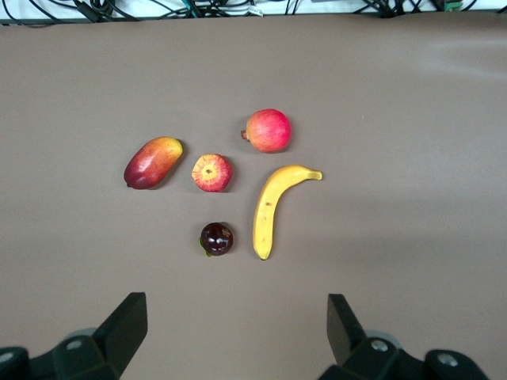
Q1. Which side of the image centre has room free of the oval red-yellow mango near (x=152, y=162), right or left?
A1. Right.

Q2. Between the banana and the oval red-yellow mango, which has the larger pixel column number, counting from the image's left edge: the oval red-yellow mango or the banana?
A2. The banana.

